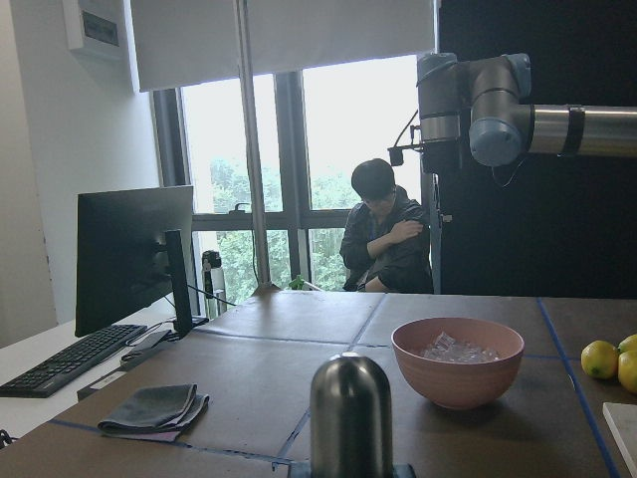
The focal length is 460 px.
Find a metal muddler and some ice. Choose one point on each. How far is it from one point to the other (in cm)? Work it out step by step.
Metal muddler: pixel (350, 398), depth ≈ 14.5 cm
Ice: pixel (448, 349), depth ≈ 75.0 cm
Difference across the image ≈ 23.5 cm
Depth difference = 75.0 - 14.5 = 60.5 cm
Distance = √(difference across the image² + depth difference²) = √(23.5² + 60.5²) = 64.9 cm
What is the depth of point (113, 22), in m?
2.62
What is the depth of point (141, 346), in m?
1.26
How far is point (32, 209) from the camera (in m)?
2.18
